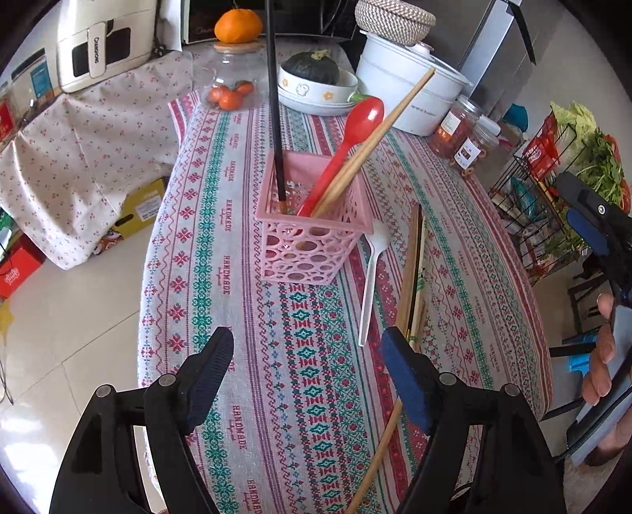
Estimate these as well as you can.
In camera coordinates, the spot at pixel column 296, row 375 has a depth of 0.199m.
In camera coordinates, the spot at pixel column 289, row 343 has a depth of 0.212m.
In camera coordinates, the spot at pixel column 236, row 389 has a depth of 0.183m.
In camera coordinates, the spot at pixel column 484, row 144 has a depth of 0.331m.
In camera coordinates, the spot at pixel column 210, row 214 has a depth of 0.252m.
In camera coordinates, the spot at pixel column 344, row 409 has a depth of 0.191m.
